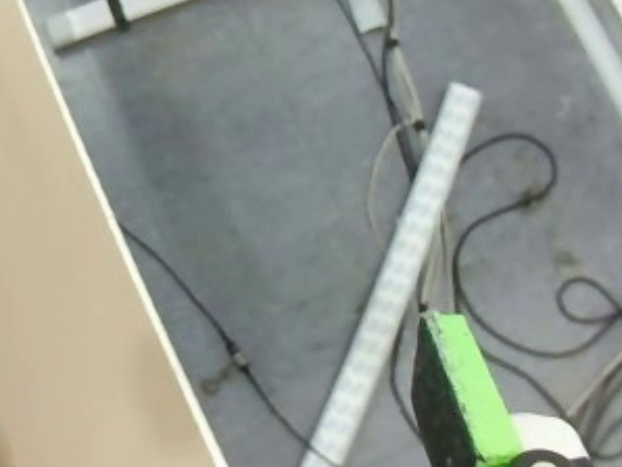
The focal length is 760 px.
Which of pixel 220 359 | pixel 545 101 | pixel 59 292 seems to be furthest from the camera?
pixel 545 101

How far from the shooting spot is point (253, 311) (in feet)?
4.212

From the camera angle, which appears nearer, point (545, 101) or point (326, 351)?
point (326, 351)

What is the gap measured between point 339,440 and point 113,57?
0.786 m

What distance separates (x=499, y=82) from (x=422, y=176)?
0.254m

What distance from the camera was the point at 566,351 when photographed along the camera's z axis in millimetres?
1326

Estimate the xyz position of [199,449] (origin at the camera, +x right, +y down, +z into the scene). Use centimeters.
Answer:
(-5.6, 11.2, 37.9)

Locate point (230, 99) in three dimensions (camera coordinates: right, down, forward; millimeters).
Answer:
(-141, -239, 1333)

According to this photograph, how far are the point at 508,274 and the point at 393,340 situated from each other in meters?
0.244

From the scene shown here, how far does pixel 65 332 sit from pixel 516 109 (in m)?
1.164

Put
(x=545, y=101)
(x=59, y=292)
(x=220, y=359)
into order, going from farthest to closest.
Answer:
1. (x=545, y=101)
2. (x=220, y=359)
3. (x=59, y=292)

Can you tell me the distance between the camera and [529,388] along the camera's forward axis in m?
1.309

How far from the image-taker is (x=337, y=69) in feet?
4.467

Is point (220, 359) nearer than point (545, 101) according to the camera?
Yes

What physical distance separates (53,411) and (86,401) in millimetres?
19

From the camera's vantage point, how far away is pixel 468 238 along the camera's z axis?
4.388ft

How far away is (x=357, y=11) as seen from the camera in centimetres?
137.5

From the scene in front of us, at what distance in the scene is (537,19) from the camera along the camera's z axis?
4.658 ft

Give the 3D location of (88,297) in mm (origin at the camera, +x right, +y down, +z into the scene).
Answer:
(-115, 34, 384)

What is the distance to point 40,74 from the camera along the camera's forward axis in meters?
0.399

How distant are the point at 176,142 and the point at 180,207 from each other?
116 millimetres

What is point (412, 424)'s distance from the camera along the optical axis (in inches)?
50.41
